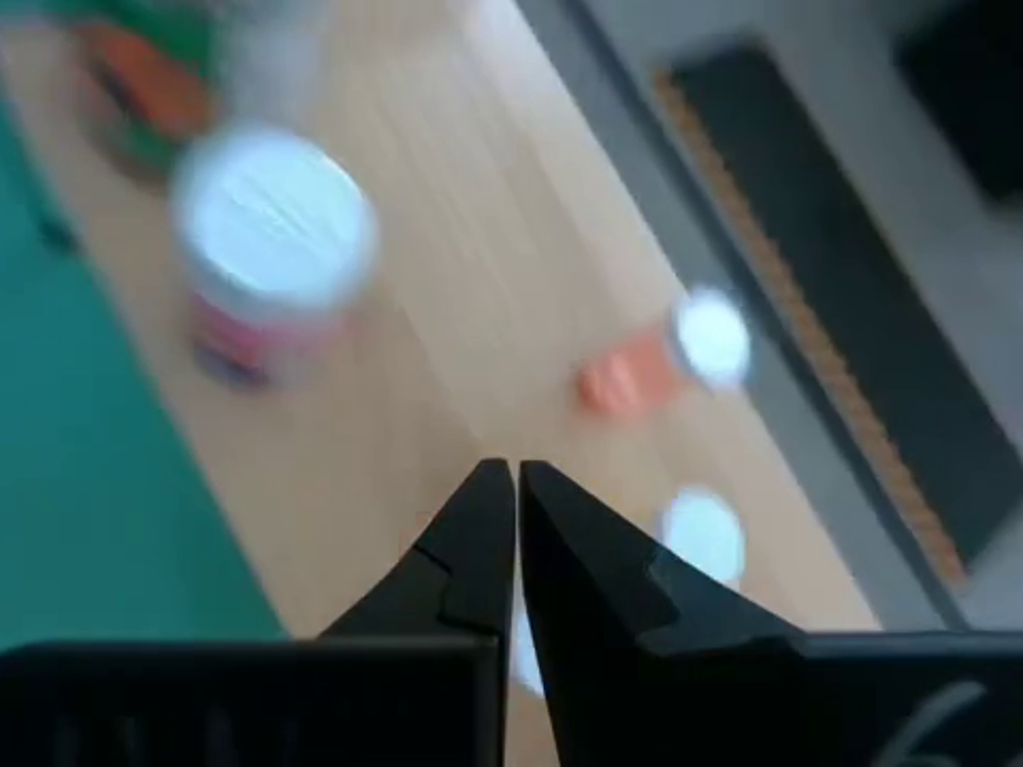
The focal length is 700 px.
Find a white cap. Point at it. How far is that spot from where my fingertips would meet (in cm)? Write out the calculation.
Where the fingertips would meet: at (529, 500), depth ≈ 10.9 cm
White cap: at (275, 216), depth ≈ 14.4 cm
Forward = object depth - fingertip depth = 14.4 - 10.9 = 3.5 cm
Right of the fingertips ≈ -4.9 cm
Down from the fingertips ≈ -5.3 cm
Straight-line distance = √(forward² + right² + down²) = √(3.5² + (-4.9)² + (-5.3)²) = 8.0 cm
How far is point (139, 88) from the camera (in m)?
0.18
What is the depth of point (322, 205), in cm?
14.8
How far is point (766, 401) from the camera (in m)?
1.53
